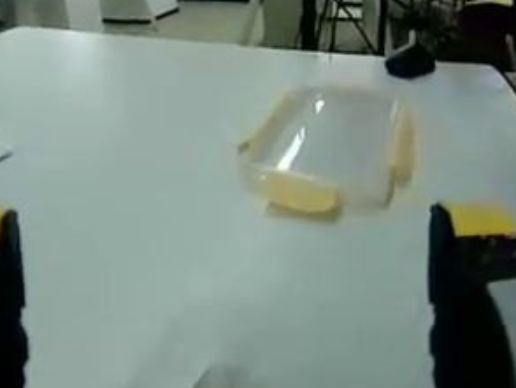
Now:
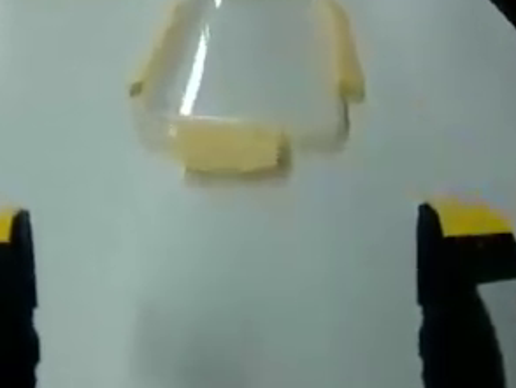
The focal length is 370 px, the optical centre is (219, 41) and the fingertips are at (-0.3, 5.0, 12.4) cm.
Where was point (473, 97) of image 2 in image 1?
[492, 195]
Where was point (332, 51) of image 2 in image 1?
[393, 145]
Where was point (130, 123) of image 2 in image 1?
[235, 169]
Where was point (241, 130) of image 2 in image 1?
[311, 183]
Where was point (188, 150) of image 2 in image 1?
[272, 191]
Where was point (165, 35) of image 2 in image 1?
[272, 116]
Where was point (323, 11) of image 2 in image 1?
[397, 118]
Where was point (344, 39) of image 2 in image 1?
[406, 138]
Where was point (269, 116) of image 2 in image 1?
[334, 179]
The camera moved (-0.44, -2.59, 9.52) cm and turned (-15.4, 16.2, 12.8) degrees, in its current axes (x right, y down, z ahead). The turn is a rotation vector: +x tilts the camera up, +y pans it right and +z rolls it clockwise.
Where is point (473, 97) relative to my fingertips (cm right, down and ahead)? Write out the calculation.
Same point in image 1: (492, 195)
Lens distortion: too large to triangulate
Depth by eye ≈ 21.3 cm
Right of the camera ≈ 17.7 cm
Down from the camera ≈ 3.9 cm
Offset = (right, down, depth) − fingertips = (17.7, 3.9, 21.3) − (-0.3, 5.0, 12.4) = (18.0, -1.1, 8.9) cm
Between the fingers? no
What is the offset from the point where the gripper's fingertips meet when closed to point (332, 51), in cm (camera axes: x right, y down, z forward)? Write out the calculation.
Same point in image 1: (393, 145)
Lens distortion: too large to triangulate
Depth by eye ≈ 27.3 cm
Right of the camera ≈ 8.6 cm
Down from the camera ≈ 0.8 cm
Offset = (right, down, depth) − fingertips = (8.6, 0.8, 27.3) − (-0.3, 5.0, 12.4) = (8.9, -4.2, 14.9) cm
Between the fingers? no
